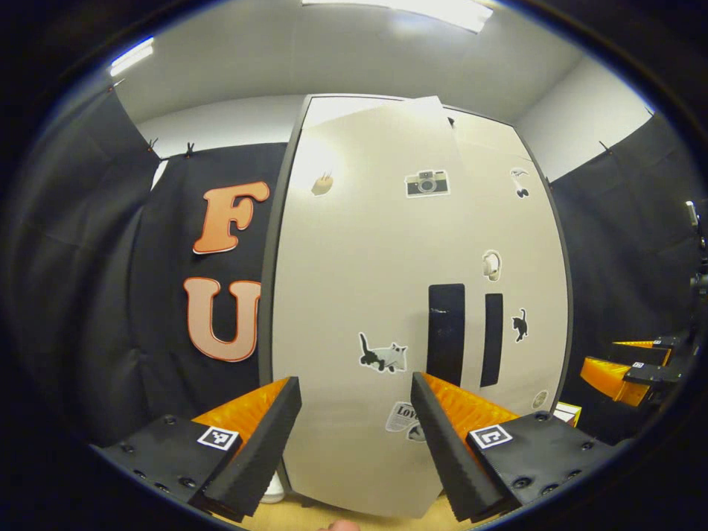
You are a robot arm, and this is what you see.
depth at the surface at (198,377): 73.2 cm.
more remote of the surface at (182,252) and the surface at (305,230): The surface at (182,252).
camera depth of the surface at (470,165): 37.8 cm.
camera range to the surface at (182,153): 94.6 cm.
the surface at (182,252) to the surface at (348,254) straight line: 87.6 cm.
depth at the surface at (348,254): 32.6 cm.
